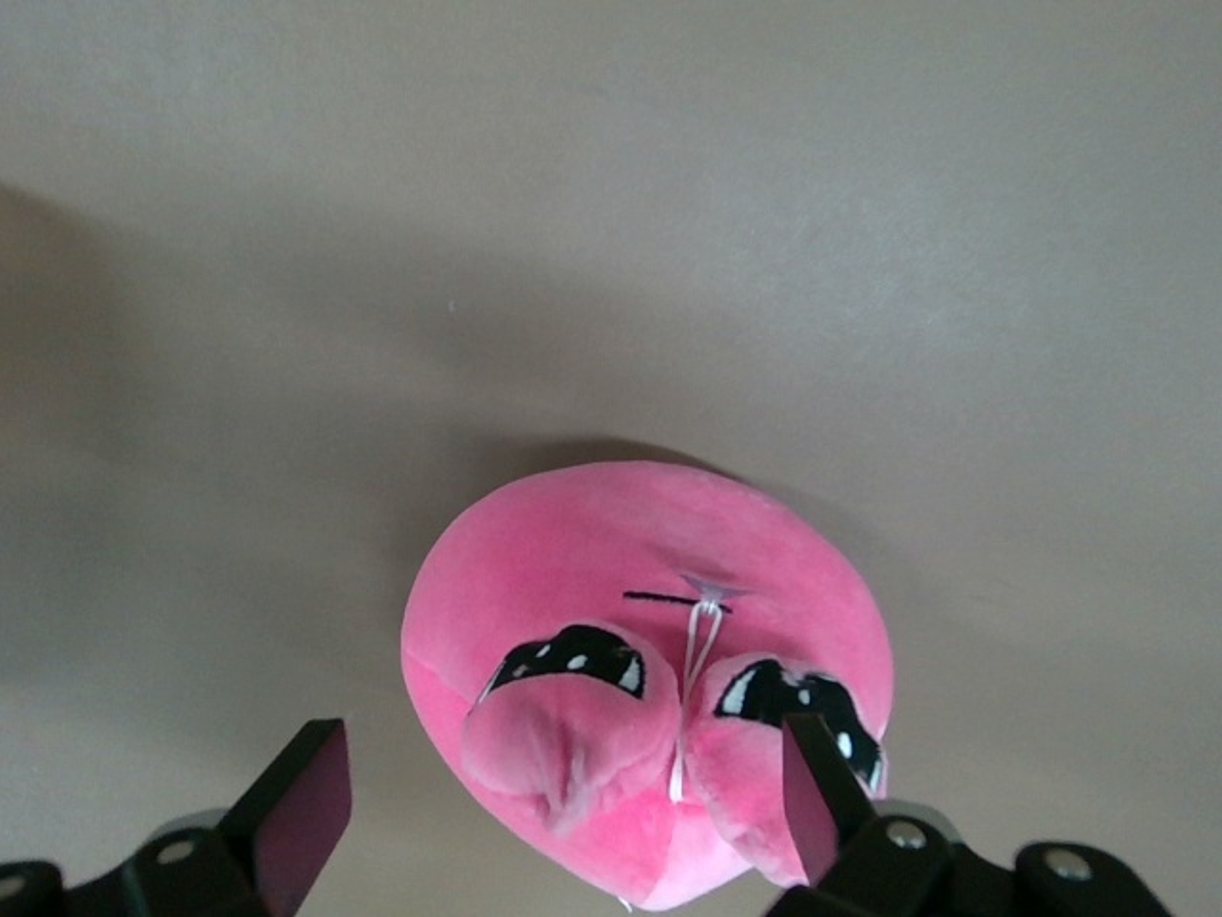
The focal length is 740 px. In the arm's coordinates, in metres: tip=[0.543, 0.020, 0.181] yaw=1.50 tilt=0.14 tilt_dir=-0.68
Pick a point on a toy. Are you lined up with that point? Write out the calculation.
Toy: at (613, 715)
Where the gripper would land: (608, 551)
Offset right in the image ~ 0.008 m
Offset up in the image ~ -0.015 m
Image right, in the arm's axes = (cos(yaw), sin(yaw)) = (cos(1.50), sin(1.50)) = (0.071, 0.997)
Image up, in the arm's axes = (-sin(yaw), cos(yaw)) = (-0.997, 0.071)
Move = offset right * image right + offset up * image up = 0.008 * (0.071, 0.997) + (-0.015) * (-0.997, 0.071) = (0.016, 0.007) m
New position = tip + move = (0.543, 0.020) + (0.016, 0.007) = (0.559, 0.027) m
Length of the move = sqrt(0.016**2 + 0.007**2) = 0.017 m
Lined up (within 0.02 m)? 0.017 < 0.02, so yes
